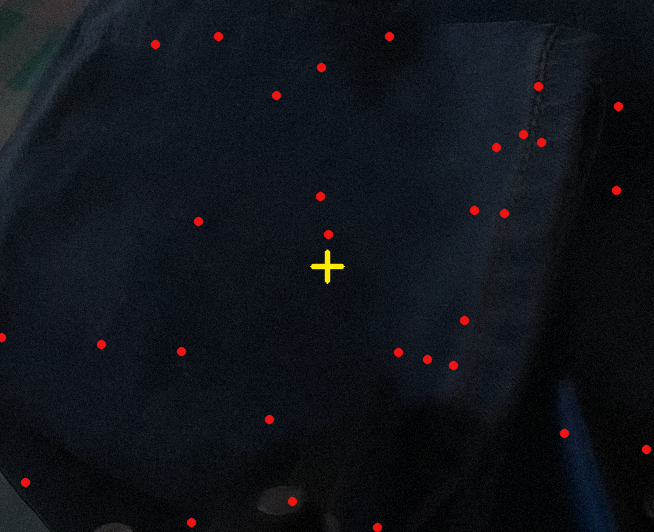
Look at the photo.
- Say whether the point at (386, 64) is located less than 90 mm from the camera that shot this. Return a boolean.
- false
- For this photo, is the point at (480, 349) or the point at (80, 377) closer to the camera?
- the point at (480, 349)
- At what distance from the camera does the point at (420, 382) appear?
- 118 mm
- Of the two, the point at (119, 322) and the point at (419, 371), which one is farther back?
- the point at (119, 322)
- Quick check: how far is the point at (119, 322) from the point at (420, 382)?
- 96 mm
